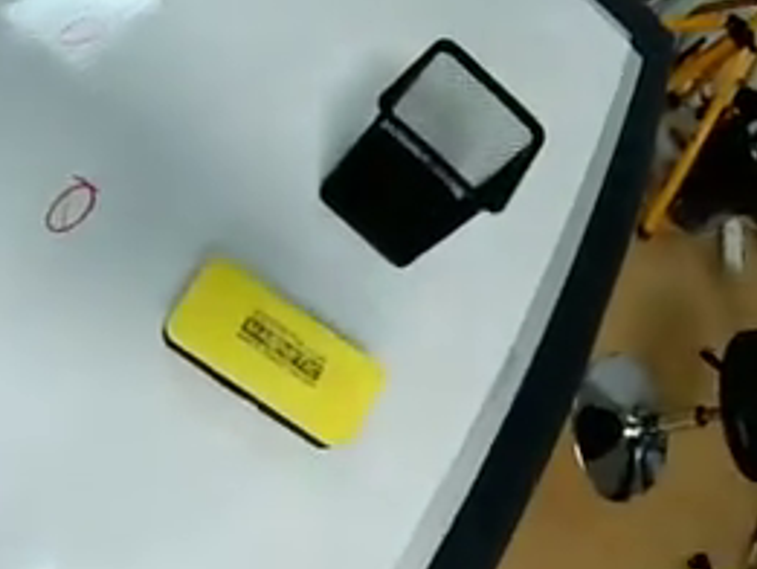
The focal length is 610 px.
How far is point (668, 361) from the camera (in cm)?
157.1
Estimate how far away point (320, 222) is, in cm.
35.9
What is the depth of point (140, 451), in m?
0.290
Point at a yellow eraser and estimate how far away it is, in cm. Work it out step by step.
Position in the image: (230, 326)
Edge pixels: (186, 294), (364, 415)
Size in pixels = sqrt((364 - 186)**2 + (415 - 294)**2) = 215 px
Real size ~ 10.7 cm
Depth = focal length * real size / size in pixels = 610 * 10.7 / 215 = 30.4 cm
